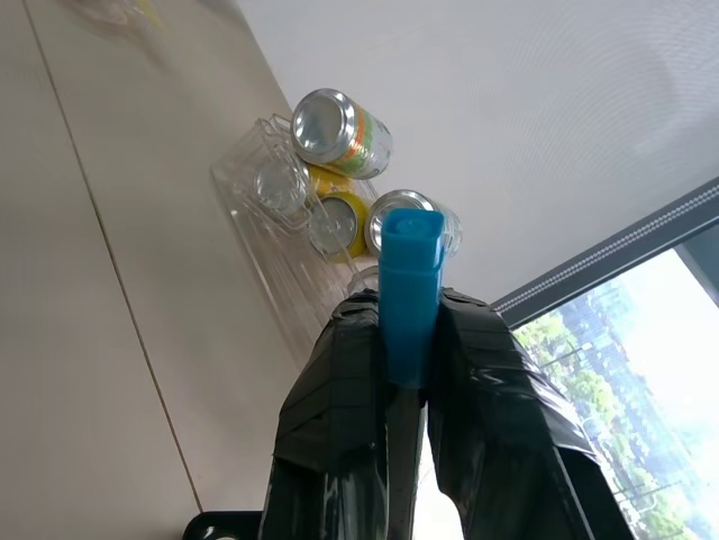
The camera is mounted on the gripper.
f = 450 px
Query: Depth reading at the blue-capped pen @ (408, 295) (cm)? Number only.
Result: 7.5
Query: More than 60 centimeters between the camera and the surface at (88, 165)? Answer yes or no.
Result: no
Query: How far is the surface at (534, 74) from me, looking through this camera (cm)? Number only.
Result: 63.9
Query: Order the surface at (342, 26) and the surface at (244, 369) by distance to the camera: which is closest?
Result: surface at (244, 369)
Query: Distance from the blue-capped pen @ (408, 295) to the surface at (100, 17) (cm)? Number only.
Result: 42.7
